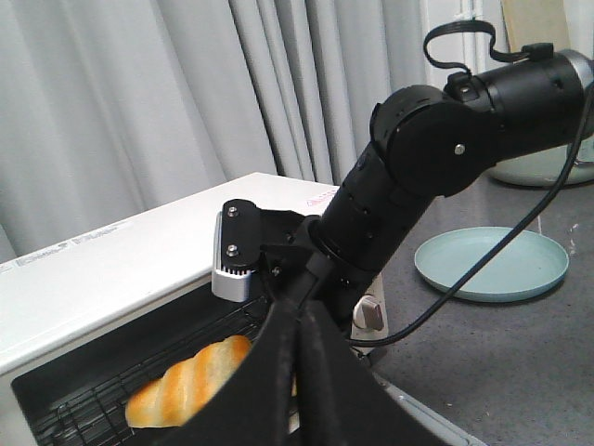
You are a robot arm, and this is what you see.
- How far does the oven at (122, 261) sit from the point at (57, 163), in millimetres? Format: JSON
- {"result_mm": 254}
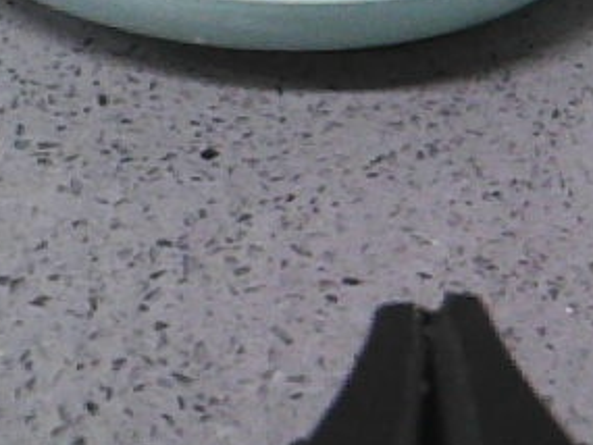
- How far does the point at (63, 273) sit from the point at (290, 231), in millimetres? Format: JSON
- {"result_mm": 39}
